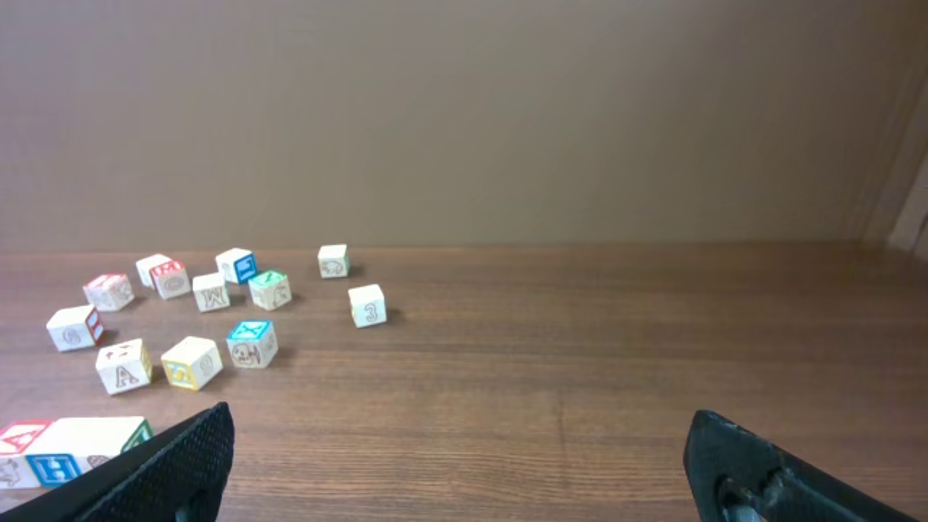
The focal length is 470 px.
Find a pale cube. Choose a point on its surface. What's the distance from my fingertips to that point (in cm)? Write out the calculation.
Where the fingertips would meet: pixel (458, 432), depth: about 9.5 cm
Pale cube: pixel (76, 325), depth: about 43.1 cm
Forward = object depth - fingertip depth = 43.1 - 9.5 = 33.6 cm
Right of the fingertips: about -35.5 cm
Down from the fingertips: about 2.6 cm
Distance = sqrt(forward^2 + right^2 + down^2) = sqrt(33.6^2 + (-35.5)^2 + 2.6^2) = 48.9 cm
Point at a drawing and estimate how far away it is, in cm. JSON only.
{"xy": [123, 377], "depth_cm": 37.7}
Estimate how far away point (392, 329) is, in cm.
45.1
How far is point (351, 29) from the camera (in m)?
0.521
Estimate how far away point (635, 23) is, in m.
0.512
